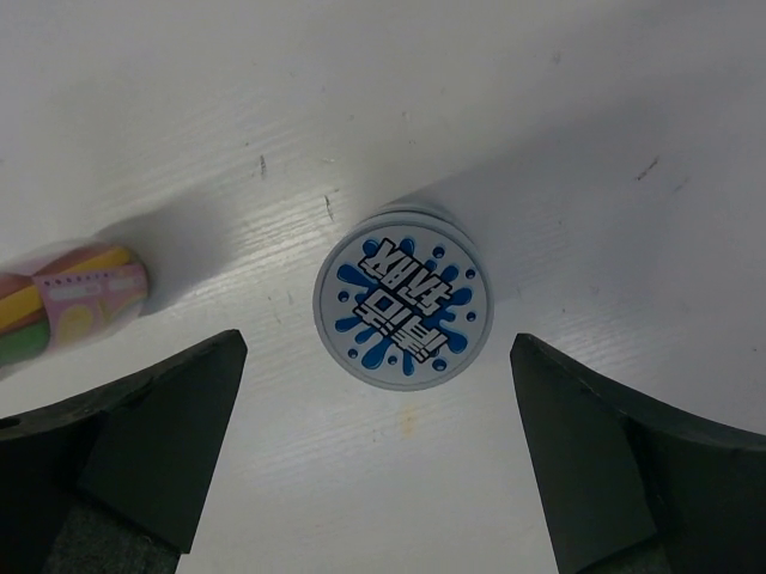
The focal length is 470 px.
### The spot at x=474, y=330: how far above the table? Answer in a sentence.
Measured up from the table, the spot at x=474, y=330 is at 2.8 inches.

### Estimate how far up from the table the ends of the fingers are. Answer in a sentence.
The fingertips are 3.4 inches off the table.

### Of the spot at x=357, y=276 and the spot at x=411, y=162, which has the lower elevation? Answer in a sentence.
Of the spot at x=357, y=276 and the spot at x=411, y=162, the spot at x=411, y=162 is lower.

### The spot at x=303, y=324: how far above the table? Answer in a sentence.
The spot at x=303, y=324 is 0.0 inches above the table.

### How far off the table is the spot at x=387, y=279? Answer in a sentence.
Relative to the table, the height of the spot at x=387, y=279 is 2.7 inches.

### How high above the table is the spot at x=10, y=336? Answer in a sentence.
The spot at x=10, y=336 is 3.1 inches above the table.

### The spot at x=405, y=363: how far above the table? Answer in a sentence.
Relative to the table, the height of the spot at x=405, y=363 is 2.8 inches.

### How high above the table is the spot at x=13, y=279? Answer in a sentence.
Measured up from the table, the spot at x=13, y=279 is at 2.6 inches.

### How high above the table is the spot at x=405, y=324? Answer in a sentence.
Relative to the table, the height of the spot at x=405, y=324 is 2.7 inches.

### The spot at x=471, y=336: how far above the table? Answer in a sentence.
Relative to the table, the height of the spot at x=471, y=336 is 2.8 inches.

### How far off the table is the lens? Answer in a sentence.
The camera is 8.9 inches above the table.

